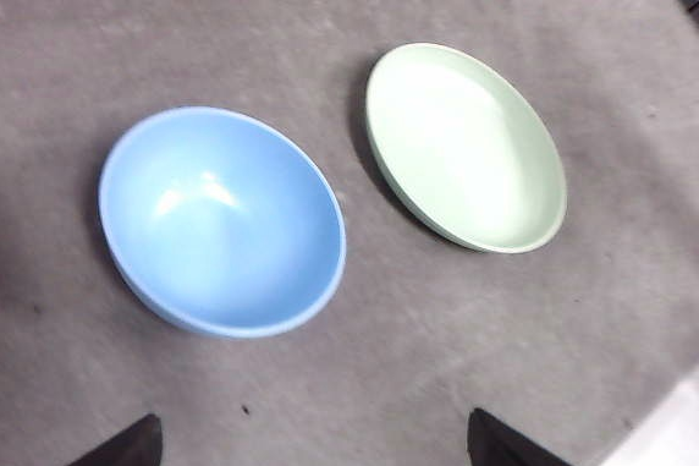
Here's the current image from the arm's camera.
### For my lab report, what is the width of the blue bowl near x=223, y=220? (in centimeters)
13.8 centimeters.

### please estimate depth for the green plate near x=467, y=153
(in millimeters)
493 millimeters.

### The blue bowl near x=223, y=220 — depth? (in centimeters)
35.3 centimeters.

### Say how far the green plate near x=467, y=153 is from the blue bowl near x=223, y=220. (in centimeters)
25.1 centimeters.

